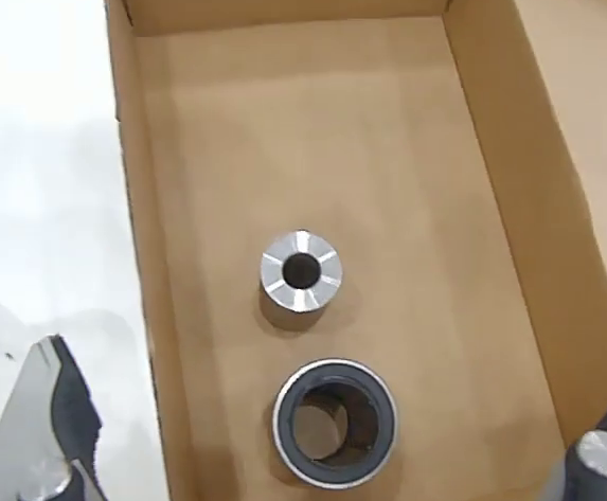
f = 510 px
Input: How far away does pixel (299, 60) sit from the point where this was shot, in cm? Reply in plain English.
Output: It's 32.9 cm away.
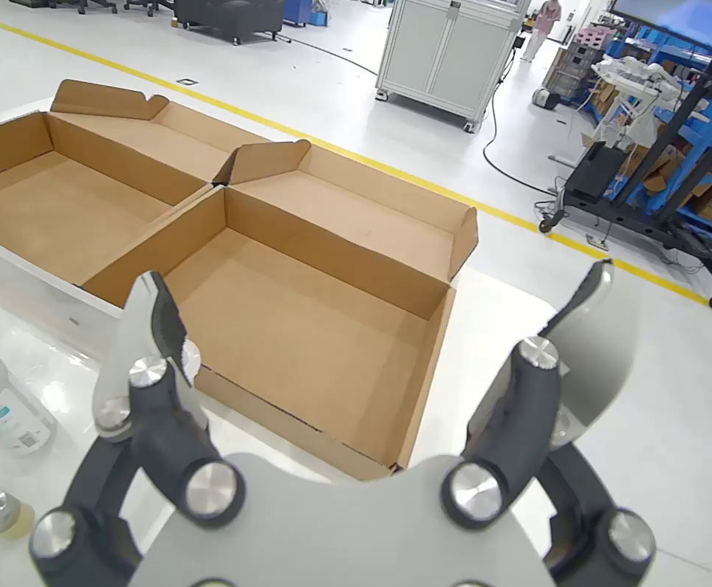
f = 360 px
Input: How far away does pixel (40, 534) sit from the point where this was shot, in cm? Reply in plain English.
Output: It's 6.7 cm away.
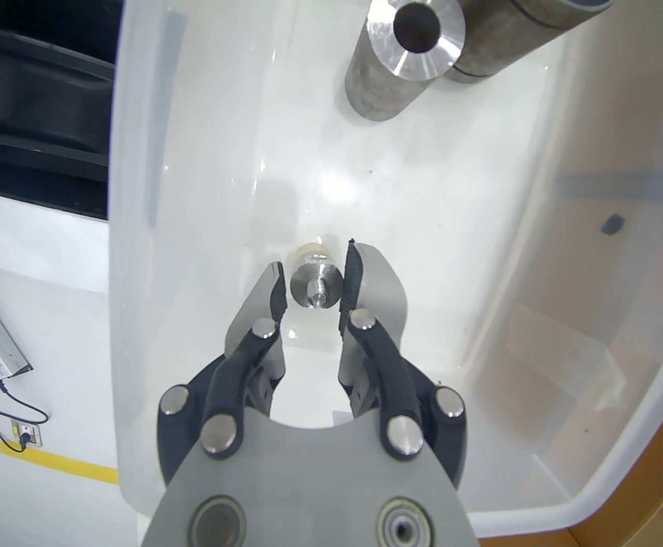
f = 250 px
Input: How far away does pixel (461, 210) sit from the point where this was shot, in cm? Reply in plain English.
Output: It's 15.3 cm away.
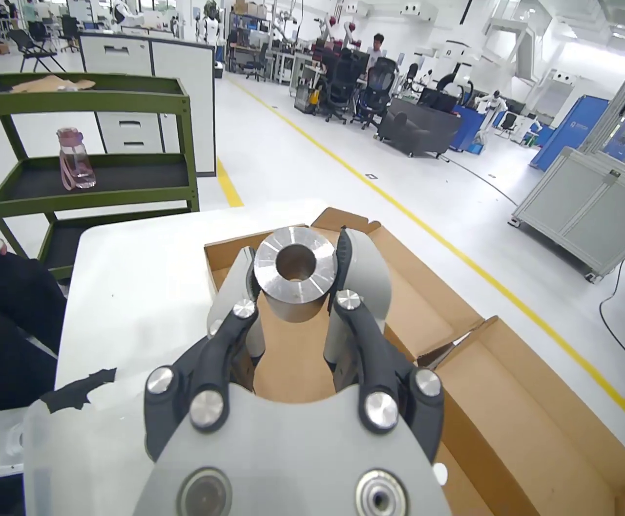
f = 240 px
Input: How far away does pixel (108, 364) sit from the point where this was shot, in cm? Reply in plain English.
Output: It's 31.0 cm away.
